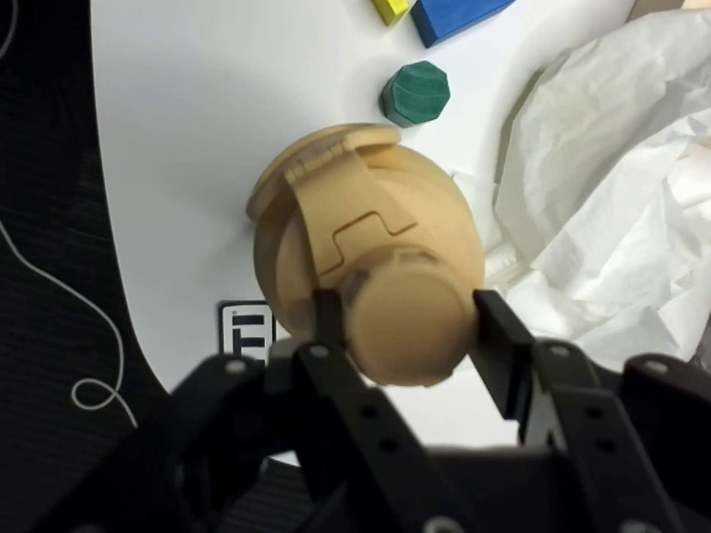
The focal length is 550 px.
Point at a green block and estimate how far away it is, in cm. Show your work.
Position in the image: (413, 100)
Edges: (406, 65), (422, 122)
Span in the image = √((422 - 406)² + (122 - 65)²) = 59 px
Actual span ≈ 3.9 cm
Distance = focal length × actual span / span in the image = 550 × 3.9 / 59 = 36.4 cm
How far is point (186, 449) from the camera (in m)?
0.093
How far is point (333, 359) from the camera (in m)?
0.123
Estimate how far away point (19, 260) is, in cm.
126.0
